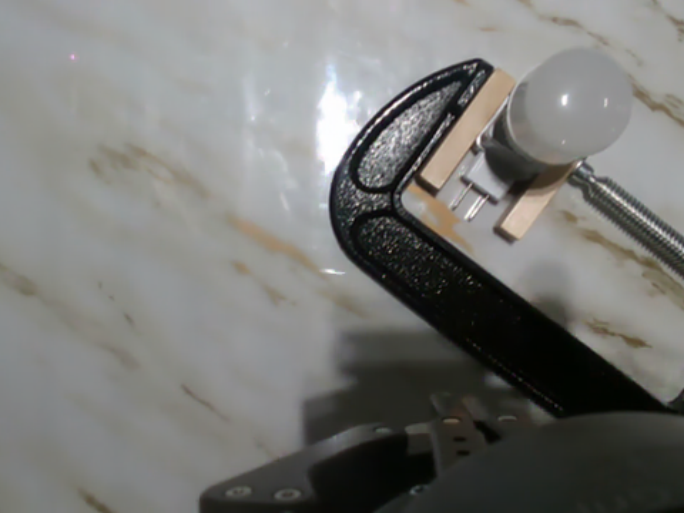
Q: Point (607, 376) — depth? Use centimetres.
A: Approx. 39.2 cm.
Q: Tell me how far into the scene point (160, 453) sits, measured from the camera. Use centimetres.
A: Approx. 40.5 cm.
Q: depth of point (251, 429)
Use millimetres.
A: Approx. 405 mm.
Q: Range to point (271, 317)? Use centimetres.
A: Approx. 40.3 cm.
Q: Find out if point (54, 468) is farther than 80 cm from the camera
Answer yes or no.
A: No.
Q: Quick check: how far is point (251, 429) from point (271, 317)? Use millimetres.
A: Approx. 72 mm.
